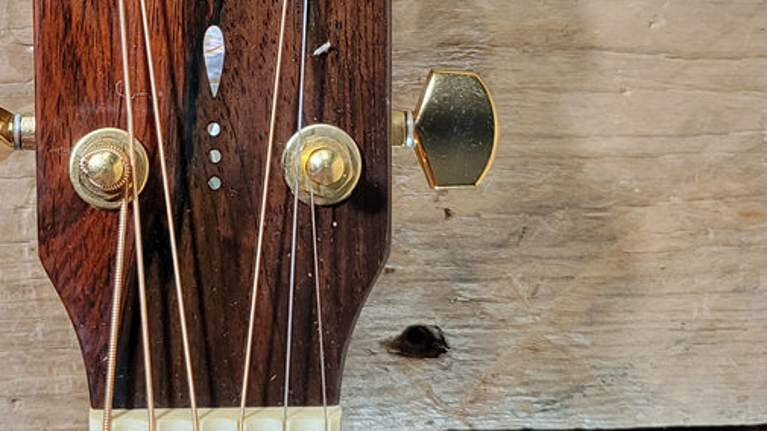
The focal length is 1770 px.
Tell me how wide the string post at 322,164 is. Use mm.
14
Ignore everything else; how wide is the gold hardware at 450,129? Use mm.
20
I'm wondering how far the white binding strip at 220,425 is from the gold hardware at 450,129. Use mm.
66
